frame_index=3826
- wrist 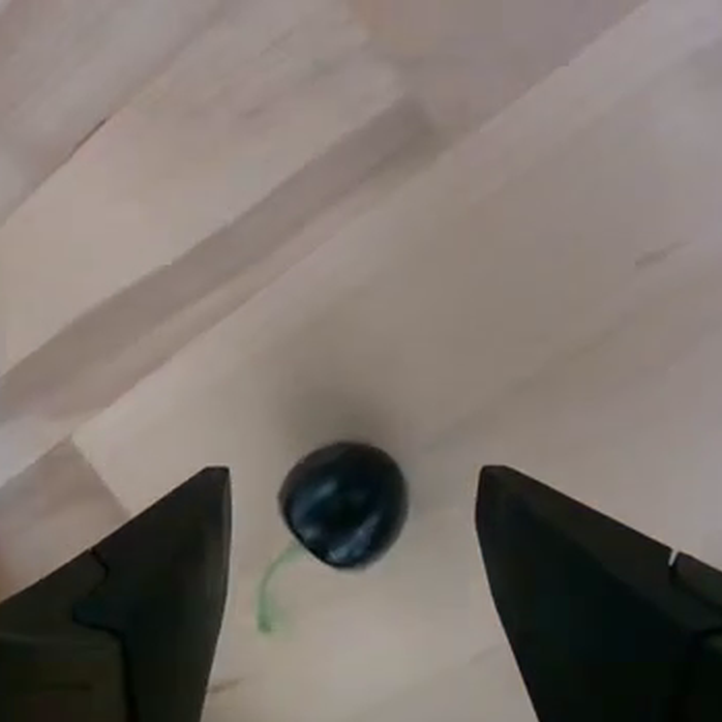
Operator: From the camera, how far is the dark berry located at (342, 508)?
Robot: 5.1 inches
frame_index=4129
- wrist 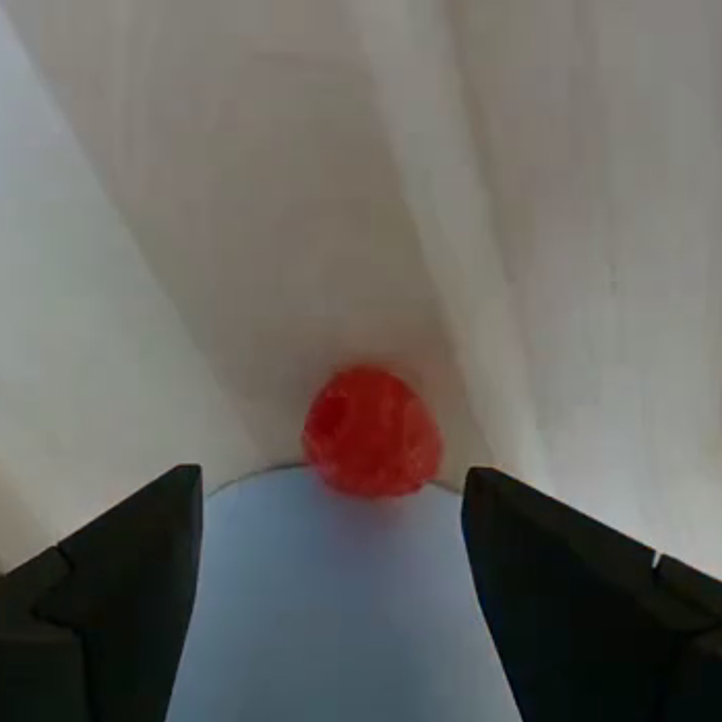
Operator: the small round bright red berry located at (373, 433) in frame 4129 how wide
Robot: 1.0 inches
